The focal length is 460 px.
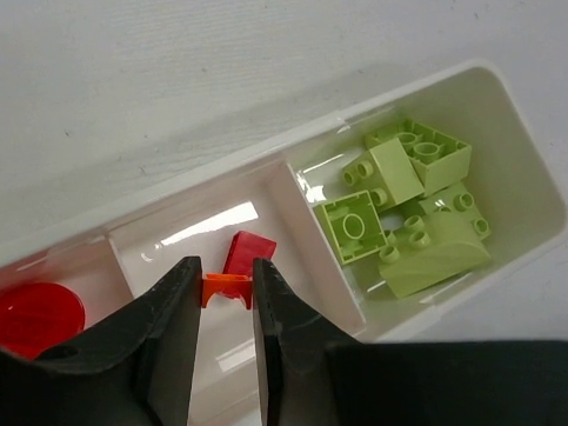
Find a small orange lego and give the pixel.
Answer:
(226, 287)

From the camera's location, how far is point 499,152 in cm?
24.8

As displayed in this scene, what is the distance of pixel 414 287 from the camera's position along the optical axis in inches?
9.05

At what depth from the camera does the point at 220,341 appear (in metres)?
0.225

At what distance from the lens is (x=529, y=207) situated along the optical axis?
0.801 ft

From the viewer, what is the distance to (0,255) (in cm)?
15.2

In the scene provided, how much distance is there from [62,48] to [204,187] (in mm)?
120

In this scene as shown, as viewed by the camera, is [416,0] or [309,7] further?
[416,0]

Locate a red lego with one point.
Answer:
(251, 252)

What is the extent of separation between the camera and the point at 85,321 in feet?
0.680

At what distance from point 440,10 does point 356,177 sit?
14.6cm

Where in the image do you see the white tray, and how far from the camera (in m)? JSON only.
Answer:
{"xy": [539, 164], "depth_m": 0.234}

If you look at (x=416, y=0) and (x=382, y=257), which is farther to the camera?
(x=416, y=0)

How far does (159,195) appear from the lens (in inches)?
6.77

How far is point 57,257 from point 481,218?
21.7cm

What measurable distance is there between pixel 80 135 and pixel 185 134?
0.053m

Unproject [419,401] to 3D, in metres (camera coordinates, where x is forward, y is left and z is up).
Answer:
(0.032, -0.009, -0.013)

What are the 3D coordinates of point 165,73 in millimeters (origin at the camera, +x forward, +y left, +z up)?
(246, 65, 76)

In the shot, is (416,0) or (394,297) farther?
(416,0)

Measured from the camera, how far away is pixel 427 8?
0.309m
